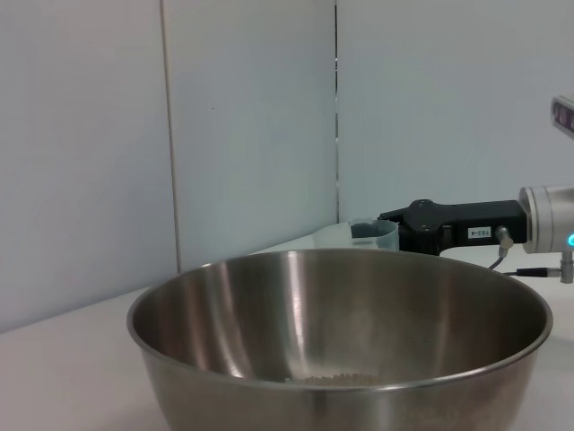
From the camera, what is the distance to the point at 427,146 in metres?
0.88

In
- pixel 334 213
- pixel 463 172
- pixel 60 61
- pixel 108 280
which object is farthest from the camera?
pixel 334 213

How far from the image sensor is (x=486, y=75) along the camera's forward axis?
0.81 meters

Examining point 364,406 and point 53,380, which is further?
point 53,380

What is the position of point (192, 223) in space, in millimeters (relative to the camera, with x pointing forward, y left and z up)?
(706, 115, -7)

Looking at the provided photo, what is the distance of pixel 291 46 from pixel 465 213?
17.83 inches

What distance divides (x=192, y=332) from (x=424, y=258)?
0.17 m

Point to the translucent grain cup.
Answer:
(369,232)

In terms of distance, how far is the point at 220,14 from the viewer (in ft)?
2.32

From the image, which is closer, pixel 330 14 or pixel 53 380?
pixel 53 380

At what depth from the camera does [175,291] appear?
1.105 ft

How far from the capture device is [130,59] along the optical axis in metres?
0.61

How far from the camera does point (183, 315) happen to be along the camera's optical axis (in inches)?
13.29

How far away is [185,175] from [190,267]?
0.12 meters

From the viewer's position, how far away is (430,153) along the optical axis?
0.88m

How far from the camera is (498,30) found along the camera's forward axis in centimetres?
78.9

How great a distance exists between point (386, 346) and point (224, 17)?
505 mm

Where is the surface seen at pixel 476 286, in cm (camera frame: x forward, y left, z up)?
(34.1, -12.1, -4.3)
